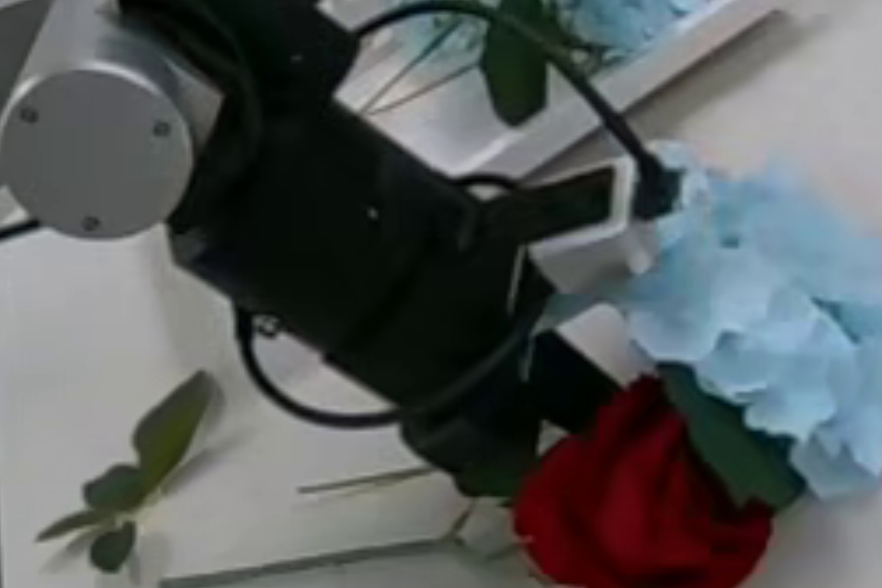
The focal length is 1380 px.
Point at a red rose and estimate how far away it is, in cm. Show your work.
Location: (635, 516)
Edges: (570, 586), (706, 466)
Size in the image = √((706 − 570)² + (586 − 466)²) = 181 px
True size ≈ 6.6 cm
Distance = focal length × true size ÷ size in the image = 1380 × 6.6 ÷ 181 = 50.3 cm
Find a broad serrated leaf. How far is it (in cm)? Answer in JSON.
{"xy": [180, 425], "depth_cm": 75.5}
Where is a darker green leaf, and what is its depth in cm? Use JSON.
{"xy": [113, 547], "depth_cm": 69.5}
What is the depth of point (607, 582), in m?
0.492
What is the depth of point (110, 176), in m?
0.461
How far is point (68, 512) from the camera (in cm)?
77.5
